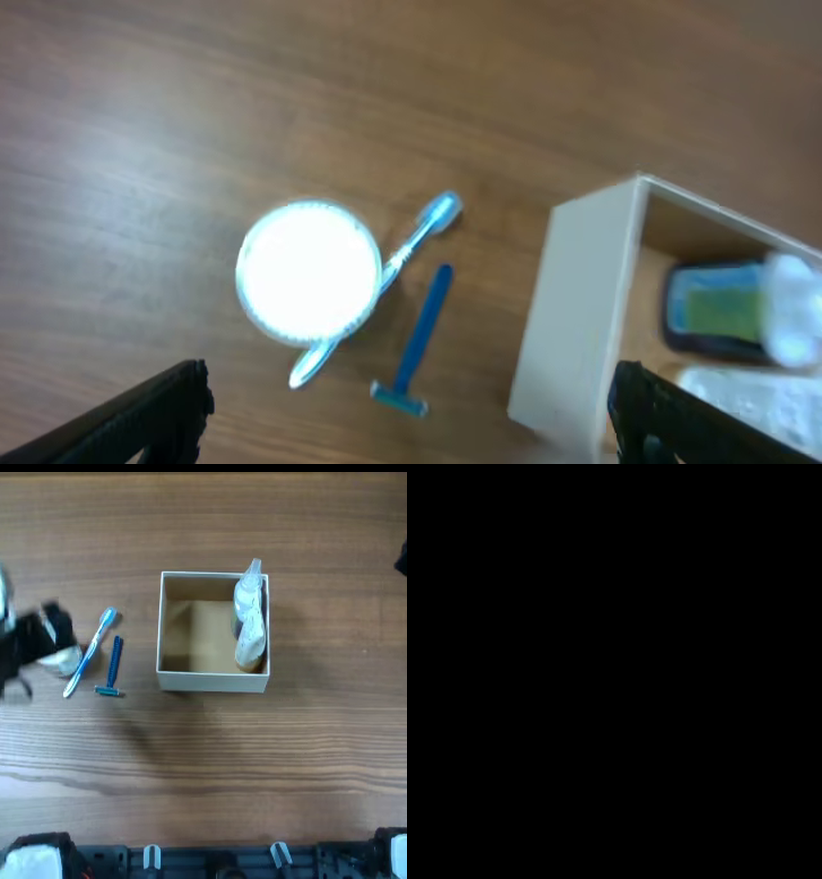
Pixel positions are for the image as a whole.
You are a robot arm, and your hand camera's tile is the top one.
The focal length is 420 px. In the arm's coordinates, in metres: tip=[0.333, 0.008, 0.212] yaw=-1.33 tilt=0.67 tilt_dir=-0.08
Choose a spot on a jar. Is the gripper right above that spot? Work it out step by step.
Jar: pixel (310, 274)
Where the gripper would land: (346, 337)
Gap right in the picture ~ -0.022 m
Gap up in the picture ~ 0.034 m
Picture right, in the arm's axes = (cos(yaw), sin(yaw)) = (cos(-1.33), sin(-1.33)) = (0.238, -0.971)
Picture up, in the arm's axes = (-sin(yaw), cos(yaw)) = (0.971, 0.238)
Move = gap right * picture right + gap up * picture up = -0.022 * (0.238, -0.971) + 0.034 * (0.971, 0.238) = (0.028, 0.029) m
Goal = tip + move = (0.333, 0.008) + (0.028, 0.029) = (0.361, 0.037) m
Distance to move = sqrt(0.028**2 + 0.029**2) = 0.040 m
Lined up (within 0.02 m)? 0.040 >= 0.02, so no
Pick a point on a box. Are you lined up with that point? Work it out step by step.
Box: pixel (577, 324)
Where the gripper would land: (346, 337)
Gap right in the picture ~ 0.158 m
Gap up in the picture ~ 0.006 m
Picture right, in the arm's axes = (cos(yaw), sin(yaw)) = (cos(-1.33), sin(-1.33)) = (0.238, -0.971)
Picture up, in the arm's axes = (-sin(yaw), cos(yaw)) = (0.971, 0.238)
Move = gap right * picture right + gap up * picture up = 0.158 * (0.238, -0.971) + 0.006 * (0.971, 0.238) = (0.043, -0.152) m
Goal = tip + move = (0.333, 0.008) + (0.043, -0.152) = (0.376, -0.144) m
Distance to move = sqrt(0.043**2 + (-0.152)**2) = 0.158 m
Lined up (within 0.02 m)? 0.158 >= 0.02, so no
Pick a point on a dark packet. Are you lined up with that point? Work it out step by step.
Dark packet: pixel (709, 309)
Where the gripper would land: (346, 337)
Gap right in the picture ~ 0.290 m
Gap up in the picture ~ 0.017 m
Picture right, in the arm's axes = (cos(yaw), sin(yaw)) = (cos(-1.33), sin(-1.33)) = (0.238, -0.971)
Picture up, in the arm's axes = (-sin(yaw), cos(yaw)) = (0.971, 0.238)
Move = gap right * picture right + gap up * picture up = 0.290 * (0.238, -0.971) + 0.017 * (0.971, 0.238) = (0.086, -0.278) m
Goal = tip + move = (0.333, 0.008) + (0.086, -0.278) = (0.419, -0.270) m
Distance to move = sqrt(0.086**2 + (-0.278)**2) = 0.291 m
Lined up (within 0.02 m)? 0.291 >= 0.02, so no
